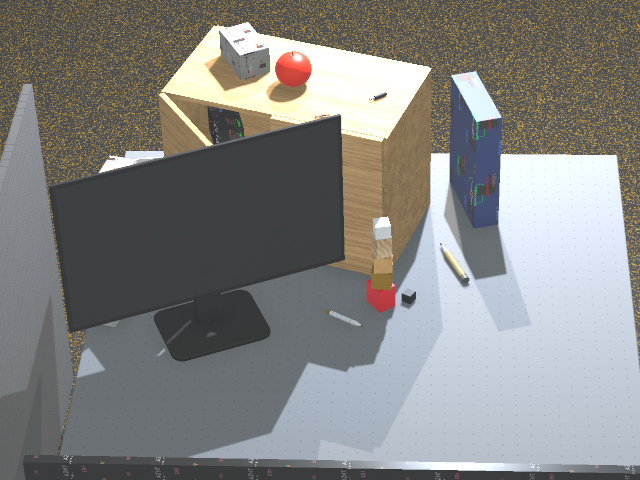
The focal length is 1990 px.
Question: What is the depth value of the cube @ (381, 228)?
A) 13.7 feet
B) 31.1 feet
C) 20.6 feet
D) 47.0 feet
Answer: A

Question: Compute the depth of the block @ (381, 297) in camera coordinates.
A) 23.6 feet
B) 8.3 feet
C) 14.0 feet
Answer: C

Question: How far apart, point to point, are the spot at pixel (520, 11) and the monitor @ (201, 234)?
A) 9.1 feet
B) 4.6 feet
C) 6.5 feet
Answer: A

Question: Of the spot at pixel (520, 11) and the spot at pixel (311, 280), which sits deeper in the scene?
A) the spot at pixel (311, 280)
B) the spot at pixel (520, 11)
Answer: B

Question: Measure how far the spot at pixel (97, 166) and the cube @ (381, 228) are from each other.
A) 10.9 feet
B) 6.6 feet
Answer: B

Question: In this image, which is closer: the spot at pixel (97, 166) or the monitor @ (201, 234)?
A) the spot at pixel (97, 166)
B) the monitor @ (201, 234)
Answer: B

